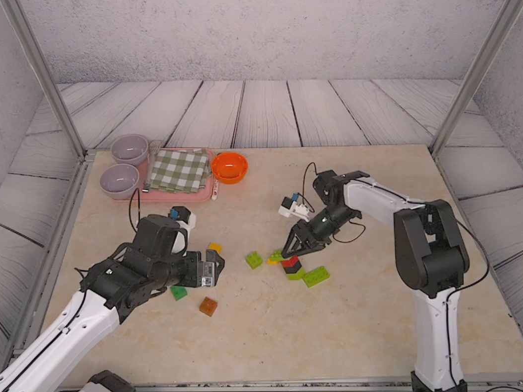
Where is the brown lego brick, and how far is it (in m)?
(207, 306), 0.883 m
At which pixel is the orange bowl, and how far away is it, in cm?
(229, 168), 113.9 cm
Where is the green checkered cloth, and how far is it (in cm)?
(185, 170), 116.6 cm
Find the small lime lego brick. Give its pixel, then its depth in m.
(255, 260), 0.960 m
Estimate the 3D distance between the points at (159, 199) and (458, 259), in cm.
78.6
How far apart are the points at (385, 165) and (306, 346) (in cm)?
63.4
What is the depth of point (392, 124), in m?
1.206
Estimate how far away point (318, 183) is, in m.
0.908
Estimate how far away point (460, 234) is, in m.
0.591
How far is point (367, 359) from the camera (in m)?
0.821
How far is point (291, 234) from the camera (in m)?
0.890
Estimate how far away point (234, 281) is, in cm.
94.6
